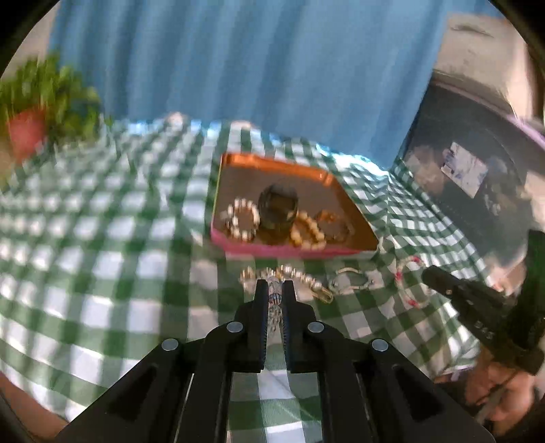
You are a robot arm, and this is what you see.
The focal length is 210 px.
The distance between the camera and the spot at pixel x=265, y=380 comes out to 0.14 m.
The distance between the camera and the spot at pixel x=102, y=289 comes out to 0.15 m.
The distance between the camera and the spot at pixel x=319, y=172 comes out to 0.46 m.
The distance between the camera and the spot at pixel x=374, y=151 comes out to 0.61 m.
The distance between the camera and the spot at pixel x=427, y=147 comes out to 0.54 m.
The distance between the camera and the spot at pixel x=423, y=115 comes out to 0.53 m.
